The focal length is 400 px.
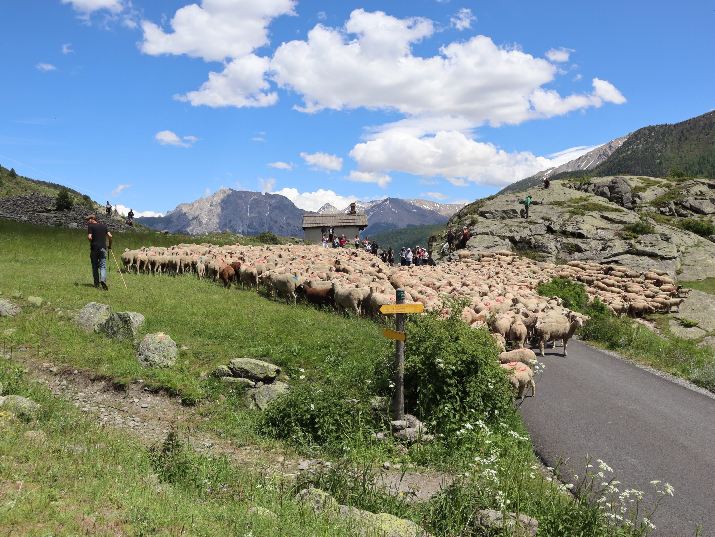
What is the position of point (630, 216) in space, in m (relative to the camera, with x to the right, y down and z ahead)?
(28.22, -5.38, 40.94)

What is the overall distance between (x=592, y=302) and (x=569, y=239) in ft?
65.7

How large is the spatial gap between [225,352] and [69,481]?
618cm

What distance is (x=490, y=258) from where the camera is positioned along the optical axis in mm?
36000

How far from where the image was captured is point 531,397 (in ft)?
33.6

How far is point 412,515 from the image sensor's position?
5.21 m

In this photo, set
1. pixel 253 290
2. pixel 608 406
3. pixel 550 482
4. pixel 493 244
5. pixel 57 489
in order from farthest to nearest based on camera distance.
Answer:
pixel 493 244, pixel 253 290, pixel 608 406, pixel 550 482, pixel 57 489

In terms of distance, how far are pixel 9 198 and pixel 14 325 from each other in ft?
231

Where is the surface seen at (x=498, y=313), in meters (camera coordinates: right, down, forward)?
(5.18, 1.67, 14.57)

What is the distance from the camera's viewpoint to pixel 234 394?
9.09 m

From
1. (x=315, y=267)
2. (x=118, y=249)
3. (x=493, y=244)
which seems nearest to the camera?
(x=315, y=267)

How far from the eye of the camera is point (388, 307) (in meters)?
7.73

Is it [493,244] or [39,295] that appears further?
[493,244]

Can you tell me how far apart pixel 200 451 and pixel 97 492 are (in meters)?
2.54

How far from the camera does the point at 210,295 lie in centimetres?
1631

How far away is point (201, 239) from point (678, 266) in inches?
1650

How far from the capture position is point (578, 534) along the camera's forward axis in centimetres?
465

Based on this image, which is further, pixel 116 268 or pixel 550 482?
pixel 116 268

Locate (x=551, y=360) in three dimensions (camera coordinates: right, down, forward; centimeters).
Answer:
(664, 316, 1356)

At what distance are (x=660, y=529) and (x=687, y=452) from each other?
2.99 metres

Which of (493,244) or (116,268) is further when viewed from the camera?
(493,244)

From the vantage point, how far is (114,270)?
21500 millimetres

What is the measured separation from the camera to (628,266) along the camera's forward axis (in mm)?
33875
